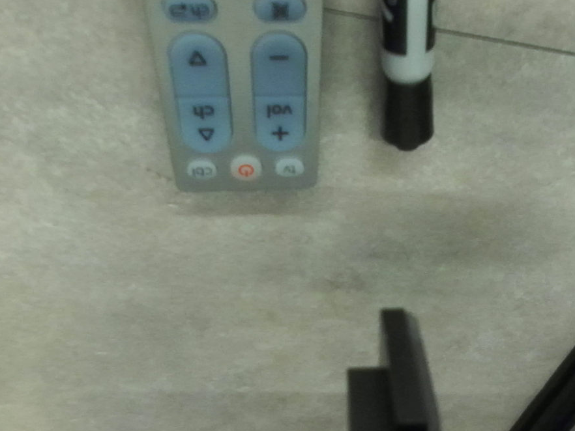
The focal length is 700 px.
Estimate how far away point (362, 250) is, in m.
0.293
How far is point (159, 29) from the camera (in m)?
0.187
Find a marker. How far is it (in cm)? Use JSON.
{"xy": [407, 56], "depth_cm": 20.8}
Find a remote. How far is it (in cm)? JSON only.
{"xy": [240, 94], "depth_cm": 20.6}
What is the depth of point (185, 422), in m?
0.377
